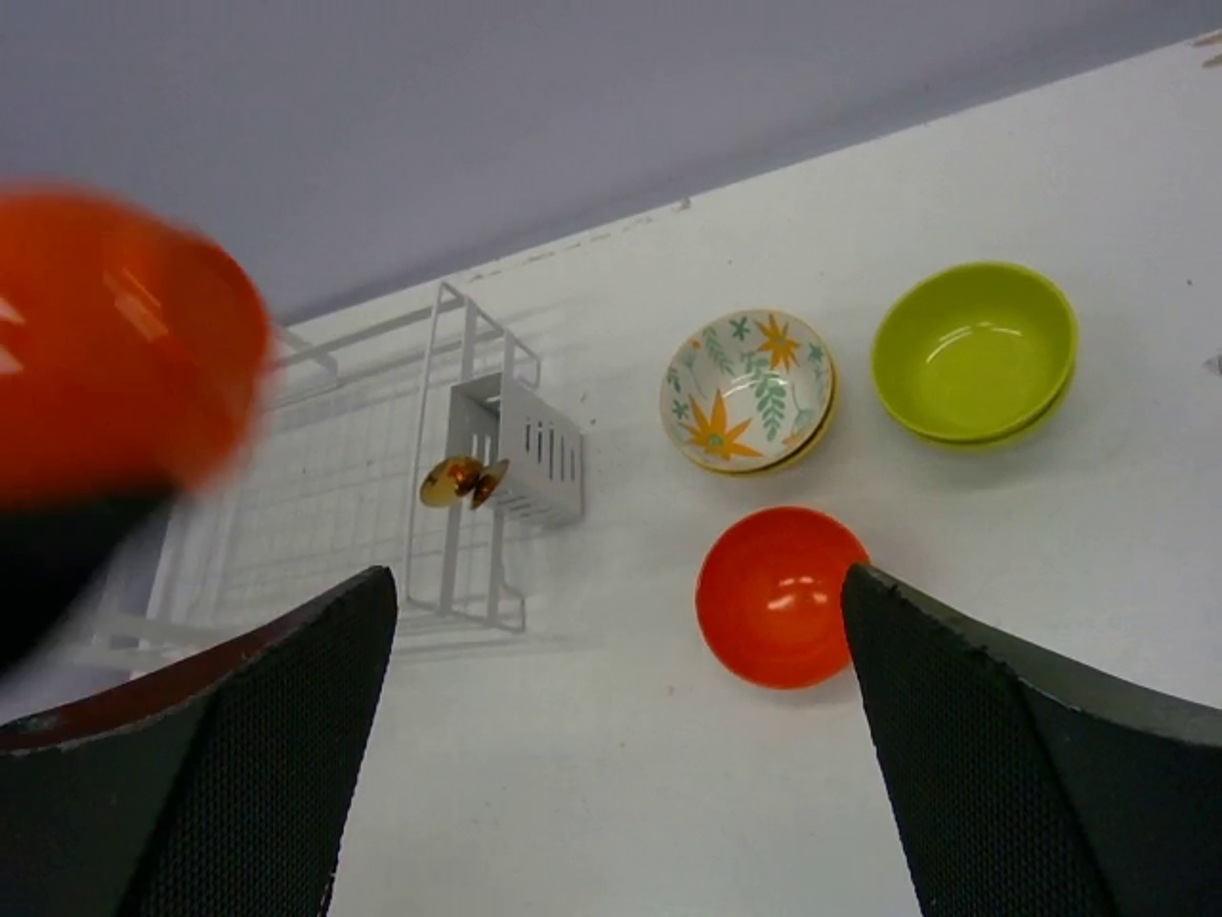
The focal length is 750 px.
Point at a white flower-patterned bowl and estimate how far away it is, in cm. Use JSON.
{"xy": [745, 400], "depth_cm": 55.5}
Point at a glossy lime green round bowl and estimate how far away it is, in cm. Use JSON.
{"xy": [978, 344], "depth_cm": 48.1}
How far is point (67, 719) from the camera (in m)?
0.075
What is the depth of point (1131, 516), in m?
0.437
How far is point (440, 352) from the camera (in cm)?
74.8
